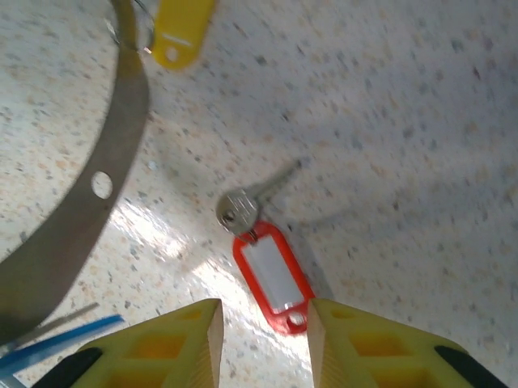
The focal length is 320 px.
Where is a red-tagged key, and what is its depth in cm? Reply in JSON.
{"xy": [269, 266], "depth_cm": 12.8}
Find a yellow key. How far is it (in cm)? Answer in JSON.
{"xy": [182, 19], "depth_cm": 12.8}
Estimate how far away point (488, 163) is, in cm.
11.2
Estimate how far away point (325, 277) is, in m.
0.125
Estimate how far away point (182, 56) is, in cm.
13.0
